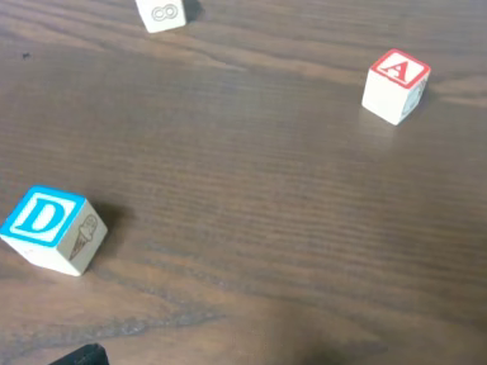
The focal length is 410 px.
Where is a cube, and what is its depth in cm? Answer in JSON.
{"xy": [55, 230], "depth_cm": 18.9}
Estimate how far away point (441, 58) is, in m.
0.32
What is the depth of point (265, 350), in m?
0.20
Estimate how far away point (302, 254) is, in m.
0.22
